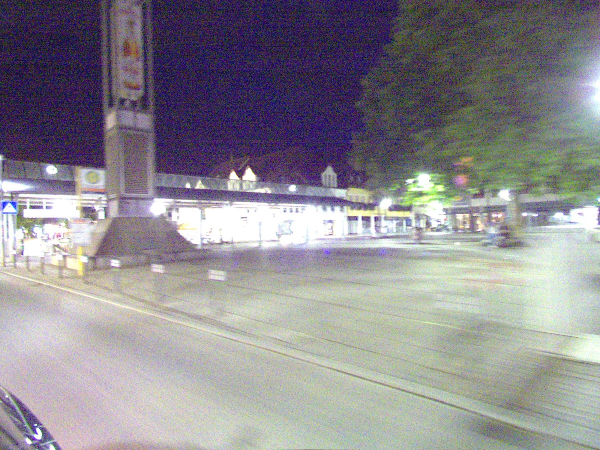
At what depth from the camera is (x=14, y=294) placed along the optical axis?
9.97 m

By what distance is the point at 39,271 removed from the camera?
15.6 m

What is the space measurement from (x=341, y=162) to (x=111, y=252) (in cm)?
5083

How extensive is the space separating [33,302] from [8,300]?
0.77 m

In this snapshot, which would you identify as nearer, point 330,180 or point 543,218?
point 543,218

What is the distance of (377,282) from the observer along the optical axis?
373 inches

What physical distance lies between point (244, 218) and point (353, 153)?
109 ft

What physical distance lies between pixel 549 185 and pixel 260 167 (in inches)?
1738

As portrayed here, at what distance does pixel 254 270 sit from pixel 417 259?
695 centimetres

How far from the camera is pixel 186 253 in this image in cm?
1689

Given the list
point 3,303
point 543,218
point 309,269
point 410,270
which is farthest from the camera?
point 543,218

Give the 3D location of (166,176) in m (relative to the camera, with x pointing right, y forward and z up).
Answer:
(-9.89, 28.29, 3.51)

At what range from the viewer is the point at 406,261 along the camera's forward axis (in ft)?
48.4

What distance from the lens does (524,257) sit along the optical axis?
15.2 meters

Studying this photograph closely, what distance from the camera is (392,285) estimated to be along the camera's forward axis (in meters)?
8.88

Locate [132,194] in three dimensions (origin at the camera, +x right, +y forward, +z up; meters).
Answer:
(-7.48, 17.09, 1.32)

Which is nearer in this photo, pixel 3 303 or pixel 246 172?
pixel 3 303

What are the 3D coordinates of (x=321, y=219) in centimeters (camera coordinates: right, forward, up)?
(300, 5190, 80)

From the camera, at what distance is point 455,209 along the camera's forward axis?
54.2 metres

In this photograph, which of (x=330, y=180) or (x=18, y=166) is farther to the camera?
(x=330, y=180)

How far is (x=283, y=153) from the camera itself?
5743cm

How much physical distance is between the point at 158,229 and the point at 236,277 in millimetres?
7543

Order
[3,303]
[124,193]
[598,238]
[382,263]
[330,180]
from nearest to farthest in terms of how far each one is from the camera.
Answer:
[3,303]
[382,263]
[124,193]
[598,238]
[330,180]
